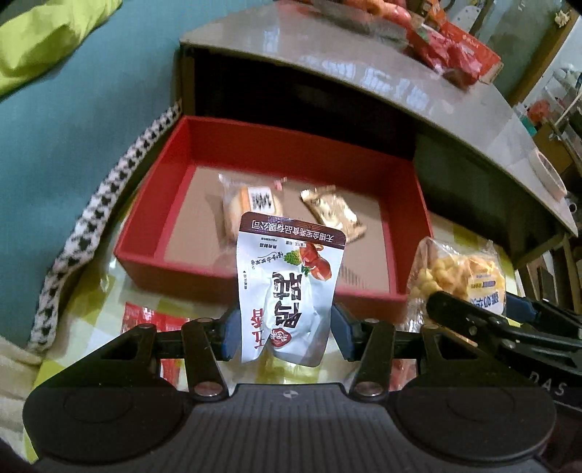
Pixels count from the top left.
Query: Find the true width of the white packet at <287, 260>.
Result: 2.1 inches
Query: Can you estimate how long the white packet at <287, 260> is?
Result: 2.9 inches
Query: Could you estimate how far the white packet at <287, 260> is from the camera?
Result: 5.9 inches
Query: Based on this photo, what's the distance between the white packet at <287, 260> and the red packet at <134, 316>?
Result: 6.7 inches
